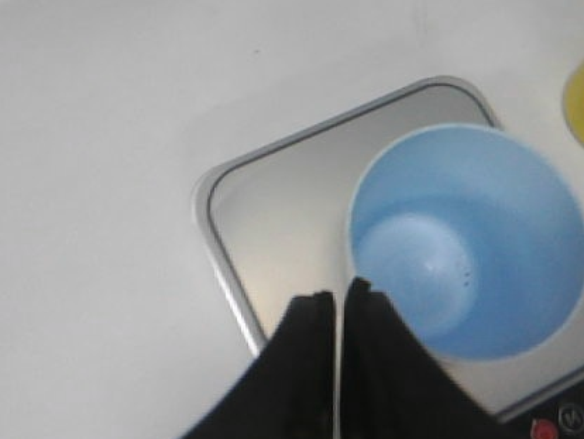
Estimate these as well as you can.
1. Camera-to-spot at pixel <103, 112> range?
Around 13.3 in.
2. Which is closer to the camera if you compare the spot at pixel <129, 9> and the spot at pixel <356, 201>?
The spot at pixel <356, 201> is closest.
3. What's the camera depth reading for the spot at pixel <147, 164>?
That's 13.1 in.
